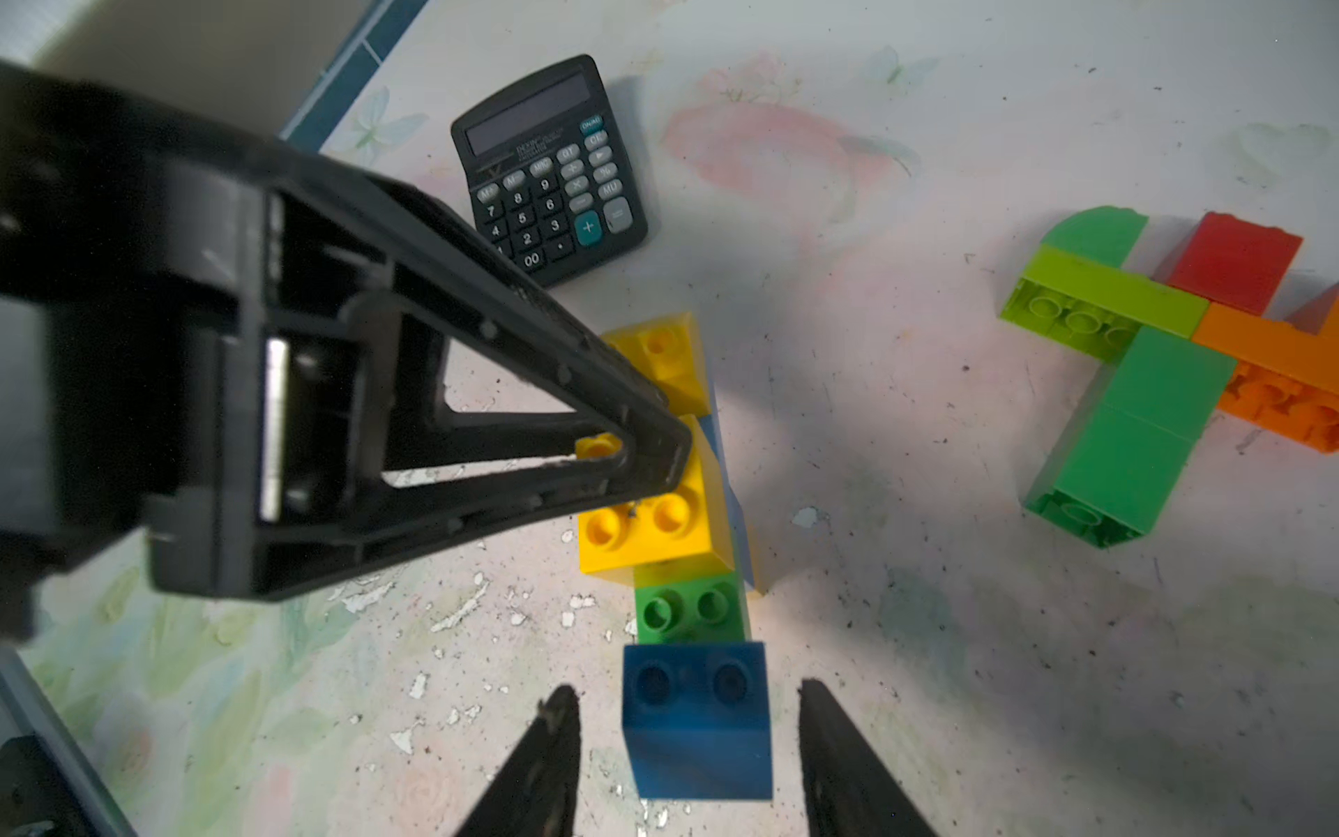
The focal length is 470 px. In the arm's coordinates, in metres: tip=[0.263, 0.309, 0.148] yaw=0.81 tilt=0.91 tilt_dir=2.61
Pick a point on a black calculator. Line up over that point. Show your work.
Black calculator: at (541, 152)
Where the gripper would land: (684, 701)
Gap right in the picture ~ -0.137 m
Gap up in the picture ~ 0.327 m
Picture right, in the arm's axes = (cos(yaw), sin(yaw)) = (cos(0.81), sin(0.81)) = (0.689, 0.724)
Picture up, in the arm's axes = (-sin(yaw), cos(yaw)) = (-0.724, 0.689)
Move = gap right * picture right + gap up * picture up = -0.137 * (0.689, 0.724) + 0.327 * (-0.724, 0.689) = (-0.331, 0.126) m
Goal = tip + move = (0.263, 0.309) + (-0.331, 0.126) = (-0.068, 0.435) m
Length of the move = sqrt((-0.331)**2 + 0.126**2) = 0.354 m
Lined up before the move (within 0.02 m)? 0.354 >= 0.02, so no
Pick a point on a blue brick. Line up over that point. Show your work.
Blue brick: at (694, 690)
Where the gripper would land: (684, 701)
Gap right in the picture ~ 0.001 m
Gap up in the picture ~ 0.003 m
Picture right, in the arm's axes = (cos(yaw), sin(yaw)) = (cos(0.81), sin(0.81)) = (0.689, 0.724)
Picture up, in the arm's axes = (-sin(yaw), cos(yaw)) = (-0.724, 0.689)
Move = gap right * picture right + gap up * picture up = 0.001 * (0.689, 0.724) + 0.003 * (-0.724, 0.689) = (-0.001, 0.003) m
Goal = tip + move = (0.263, 0.309) + (-0.001, 0.003) = (0.262, 0.312) m
Length of the move = sqrt((-0.001)**2 + 0.003**2) = 0.003 m
Lined up before the move (within 0.02 m)? 0.003 < 0.02, so yes
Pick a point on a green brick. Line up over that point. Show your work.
Green brick: at (690, 612)
Where the gripper would land: (684, 701)
Gap right in the picture ~ -0.004 m
Gap up in the picture ~ 0.018 m
Picture right, in the arm's axes = (cos(yaw), sin(yaw)) = (cos(0.81), sin(0.81)) = (0.689, 0.724)
Picture up, in the arm's axes = (-sin(yaw), cos(yaw)) = (-0.724, 0.689)
Move = gap right * picture right + gap up * picture up = -0.004 * (0.689, 0.724) + 0.018 * (-0.724, 0.689) = (-0.016, 0.010) m
Goal = tip + move = (0.263, 0.309) + (-0.016, 0.010) = (0.247, 0.319) m
Length of the move = sqrt((-0.016)**2 + 0.010**2) = 0.019 m
Lined up before the move (within 0.02 m)? 0.019 < 0.02, so yes
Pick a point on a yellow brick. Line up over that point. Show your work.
Yellow brick: at (662, 344)
Where the gripper would land: (684, 701)
Gap right in the picture ~ -0.007 m
Gap up in the picture ~ 0.086 m
Picture right, in the arm's axes = (cos(yaw), sin(yaw)) = (cos(0.81), sin(0.81)) = (0.689, 0.724)
Picture up, in the arm's axes = (-sin(yaw), cos(yaw)) = (-0.724, 0.689)
Move = gap right * picture right + gap up * picture up = -0.007 * (0.689, 0.724) + 0.086 * (-0.724, 0.689) = (-0.067, 0.054) m
Goal = tip + move = (0.263, 0.309) + (-0.067, 0.054) = (0.196, 0.363) m
Length of the move = sqrt((-0.067)**2 + 0.054**2) = 0.086 m
Lined up before the move (within 0.02 m)? 0.086 >= 0.02, so no
